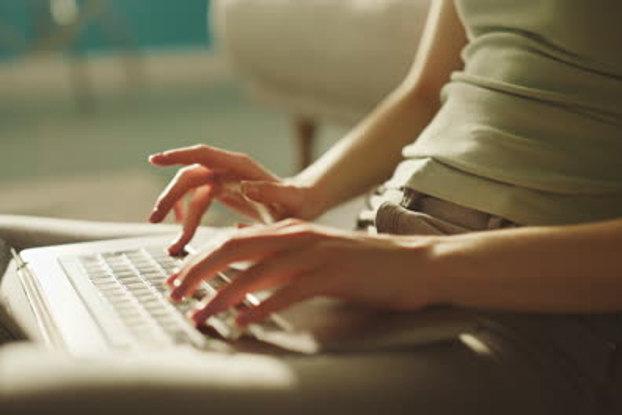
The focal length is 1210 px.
Determine the physical width of the chair leg at pixel (303, 140).
=> Looks like 0.04m.
Which of these is closer to the viewer: the chair leg at pixel (303, 140) or the laptop keyboard?
=> Closer: the laptop keyboard
